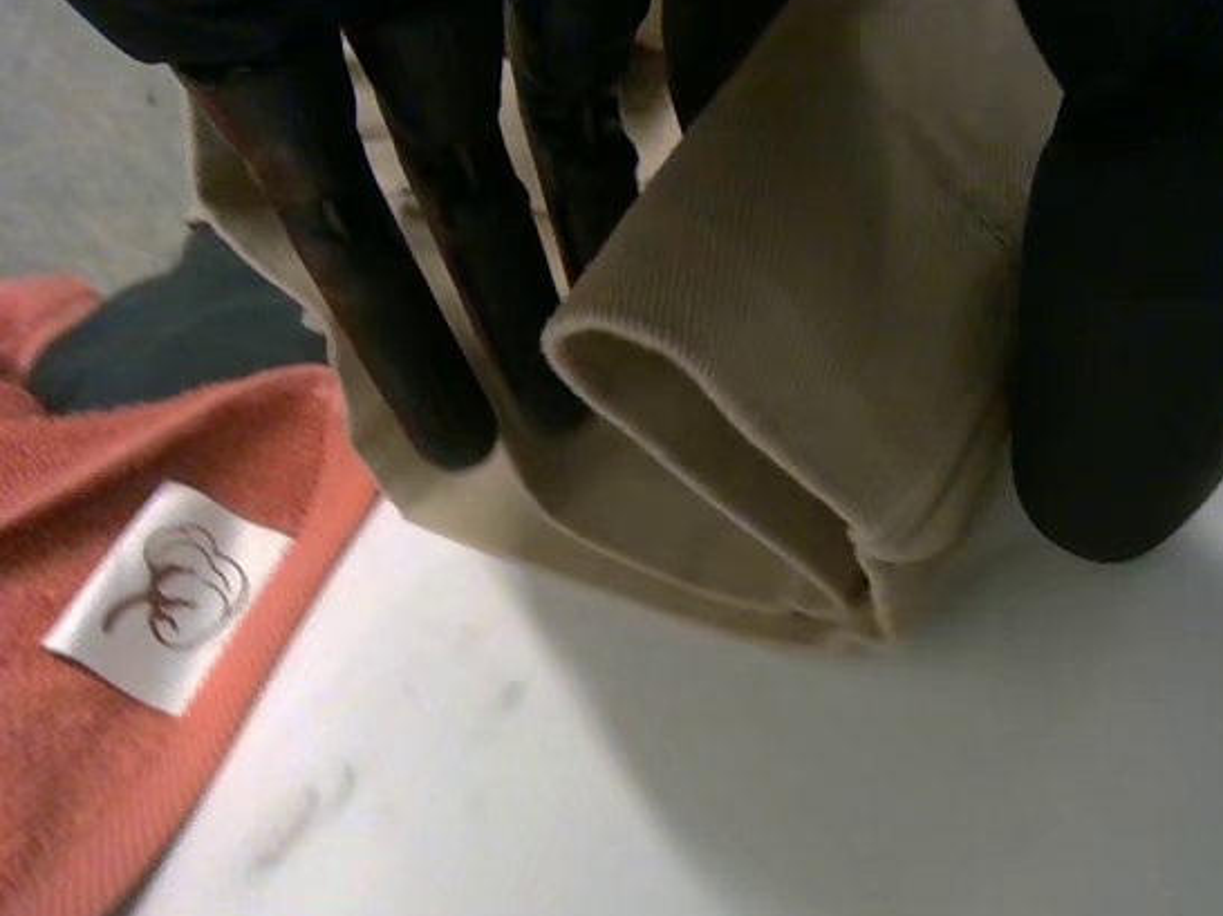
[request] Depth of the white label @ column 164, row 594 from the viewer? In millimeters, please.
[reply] about 199 mm
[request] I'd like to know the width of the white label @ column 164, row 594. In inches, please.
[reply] about 1.3 in
